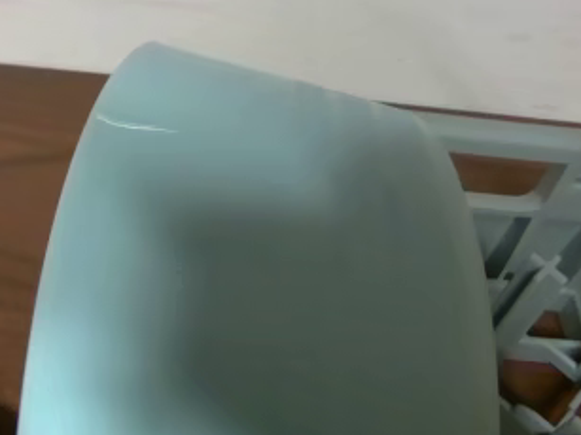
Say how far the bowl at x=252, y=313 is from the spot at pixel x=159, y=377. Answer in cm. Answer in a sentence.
Going straight from the bowl at x=252, y=313 to the spot at pixel x=159, y=377 covers 1.2cm.
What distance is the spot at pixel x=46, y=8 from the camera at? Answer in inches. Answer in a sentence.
In camera coordinates, the spot at pixel x=46, y=8 has a depth of 13.1in.
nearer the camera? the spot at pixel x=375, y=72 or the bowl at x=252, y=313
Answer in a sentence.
Of the spot at pixel x=375, y=72 and the bowl at x=252, y=313, the shallower in depth is the bowl at x=252, y=313.
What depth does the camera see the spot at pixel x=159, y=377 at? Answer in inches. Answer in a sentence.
From the viewpoint of this photo, the spot at pixel x=159, y=377 is 2.4in away.
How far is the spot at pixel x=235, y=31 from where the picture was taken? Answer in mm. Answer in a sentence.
The camera sees the spot at pixel x=235, y=31 at a depth of 340mm.
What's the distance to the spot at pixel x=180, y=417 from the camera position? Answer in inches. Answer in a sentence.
The spot at pixel x=180, y=417 lies at roughly 2.4in from the camera.
